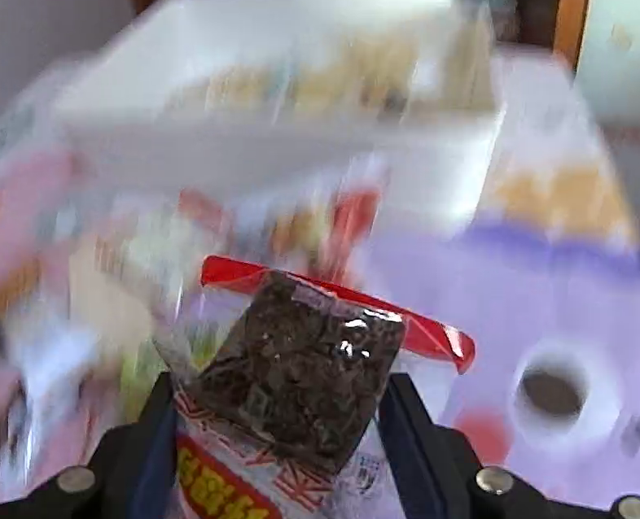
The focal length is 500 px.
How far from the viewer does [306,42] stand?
0.48 metres

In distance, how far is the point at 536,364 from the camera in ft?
0.84

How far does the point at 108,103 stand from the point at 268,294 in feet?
1.13

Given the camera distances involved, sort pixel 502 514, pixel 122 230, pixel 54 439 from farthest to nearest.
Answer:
pixel 122 230 > pixel 54 439 > pixel 502 514

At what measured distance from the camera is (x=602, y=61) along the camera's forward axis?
80.0cm

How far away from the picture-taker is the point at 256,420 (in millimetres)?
99

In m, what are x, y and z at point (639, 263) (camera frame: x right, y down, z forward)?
(0.222, 0.003, 0.294)

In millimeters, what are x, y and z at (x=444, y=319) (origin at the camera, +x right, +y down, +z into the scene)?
(73, 35, 282)

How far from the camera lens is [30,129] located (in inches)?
18.71

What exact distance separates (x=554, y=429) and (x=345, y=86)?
0.976ft

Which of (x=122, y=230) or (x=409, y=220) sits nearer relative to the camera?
(x=409, y=220)

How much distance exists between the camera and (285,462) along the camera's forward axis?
0.10 metres

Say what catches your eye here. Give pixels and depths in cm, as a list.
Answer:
- red-and-white label [237,512]: 9.1 cm

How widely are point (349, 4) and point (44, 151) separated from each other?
1.111 ft

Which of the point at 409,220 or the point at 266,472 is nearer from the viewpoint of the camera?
the point at 266,472

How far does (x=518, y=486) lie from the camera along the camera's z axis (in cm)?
7.3

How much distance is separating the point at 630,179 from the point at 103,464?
1212mm

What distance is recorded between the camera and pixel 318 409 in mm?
101
